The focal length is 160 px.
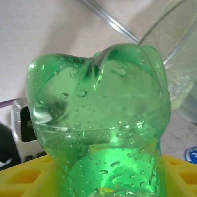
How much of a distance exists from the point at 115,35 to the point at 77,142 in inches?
33.65

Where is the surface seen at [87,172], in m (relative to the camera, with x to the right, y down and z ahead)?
(-0.004, 0.030, 0.064)

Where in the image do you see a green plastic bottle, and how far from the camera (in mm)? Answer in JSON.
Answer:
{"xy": [98, 119], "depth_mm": 66}

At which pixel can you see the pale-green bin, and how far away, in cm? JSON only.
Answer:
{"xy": [196, 69], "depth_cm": 30.6}

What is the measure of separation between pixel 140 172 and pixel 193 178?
1.00 inches

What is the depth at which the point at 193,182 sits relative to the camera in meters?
0.068

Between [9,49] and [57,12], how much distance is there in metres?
0.272

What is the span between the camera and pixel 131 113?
67mm

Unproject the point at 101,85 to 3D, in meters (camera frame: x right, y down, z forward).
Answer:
(0.001, -0.006, 0.070)

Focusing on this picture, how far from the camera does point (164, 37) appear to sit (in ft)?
1.584

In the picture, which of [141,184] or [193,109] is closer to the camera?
[141,184]

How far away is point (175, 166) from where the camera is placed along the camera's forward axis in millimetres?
71

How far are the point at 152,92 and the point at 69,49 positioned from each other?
2.479 feet

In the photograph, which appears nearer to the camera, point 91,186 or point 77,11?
point 91,186

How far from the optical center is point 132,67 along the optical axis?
0.073 meters

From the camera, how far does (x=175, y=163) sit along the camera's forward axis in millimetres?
76

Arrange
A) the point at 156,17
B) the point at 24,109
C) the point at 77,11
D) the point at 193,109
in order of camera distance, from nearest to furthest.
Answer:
the point at 24,109 < the point at 193,109 < the point at 156,17 < the point at 77,11

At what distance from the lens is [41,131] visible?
2.80 inches

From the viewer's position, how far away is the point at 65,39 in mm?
768
